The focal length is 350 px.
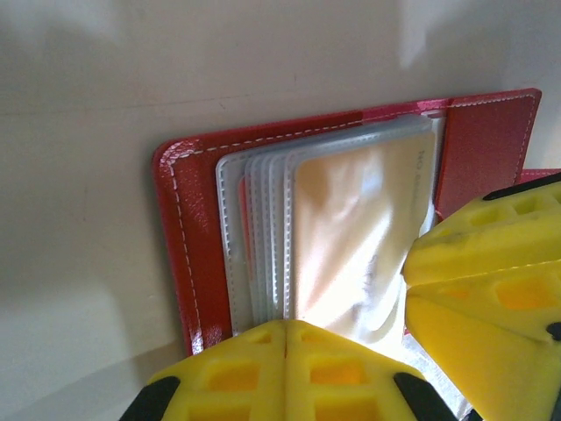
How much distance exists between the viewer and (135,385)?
0.275 ft

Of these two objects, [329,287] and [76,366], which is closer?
[76,366]

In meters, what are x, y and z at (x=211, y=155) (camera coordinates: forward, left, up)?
(0.074, 0.015, 0.012)

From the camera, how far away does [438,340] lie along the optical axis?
8.8 centimetres

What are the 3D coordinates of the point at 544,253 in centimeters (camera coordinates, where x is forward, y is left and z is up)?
(9.0, -6.9, -1.1)

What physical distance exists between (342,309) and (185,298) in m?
0.047

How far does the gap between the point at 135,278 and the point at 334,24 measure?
0.076 meters

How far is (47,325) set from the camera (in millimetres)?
67

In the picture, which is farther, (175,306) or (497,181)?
(497,181)

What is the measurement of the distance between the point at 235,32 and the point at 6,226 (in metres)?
0.056

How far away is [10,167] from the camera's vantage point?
5.6cm

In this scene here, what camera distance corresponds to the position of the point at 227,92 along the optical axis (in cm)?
7.4

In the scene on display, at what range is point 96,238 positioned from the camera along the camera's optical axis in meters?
0.068

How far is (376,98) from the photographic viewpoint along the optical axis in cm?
10.2

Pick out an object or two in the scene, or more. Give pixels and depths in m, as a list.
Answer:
- tan-gold credit card (351, 228): 0.093 m

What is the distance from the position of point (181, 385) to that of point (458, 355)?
0.066 meters

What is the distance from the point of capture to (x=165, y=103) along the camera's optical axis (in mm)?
67

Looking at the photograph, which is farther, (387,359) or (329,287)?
(329,287)
